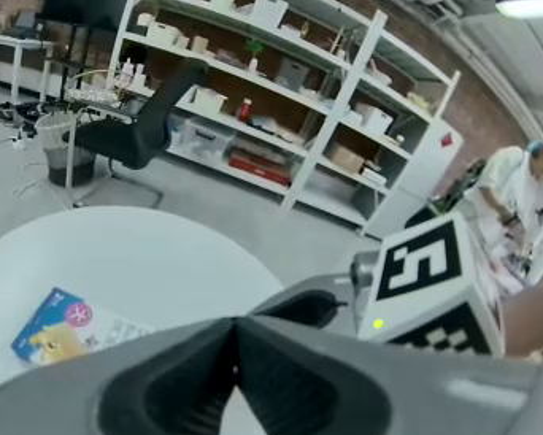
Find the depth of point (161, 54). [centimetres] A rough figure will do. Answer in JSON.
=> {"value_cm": 176}
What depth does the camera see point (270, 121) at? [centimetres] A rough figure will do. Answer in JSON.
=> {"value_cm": 206}
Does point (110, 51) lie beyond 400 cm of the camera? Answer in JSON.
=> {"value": false}
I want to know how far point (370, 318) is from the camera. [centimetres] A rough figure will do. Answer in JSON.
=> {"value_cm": 13}
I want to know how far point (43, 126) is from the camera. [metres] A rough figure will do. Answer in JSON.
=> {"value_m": 0.92}
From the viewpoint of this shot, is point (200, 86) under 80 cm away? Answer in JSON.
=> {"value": false}
